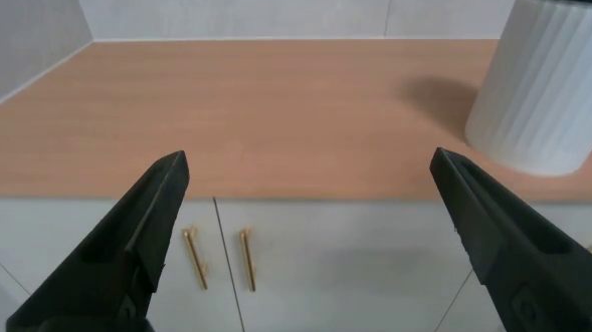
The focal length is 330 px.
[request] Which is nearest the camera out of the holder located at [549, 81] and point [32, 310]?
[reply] point [32, 310]
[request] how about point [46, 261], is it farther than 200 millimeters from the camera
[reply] yes
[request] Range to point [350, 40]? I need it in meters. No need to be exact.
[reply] roughly 0.85 meters
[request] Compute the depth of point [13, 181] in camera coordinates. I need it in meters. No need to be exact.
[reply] roughly 0.41 meters
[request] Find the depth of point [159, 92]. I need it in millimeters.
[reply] roughly 609 millimeters
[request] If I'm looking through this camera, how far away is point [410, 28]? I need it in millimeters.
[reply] roughly 856 millimeters
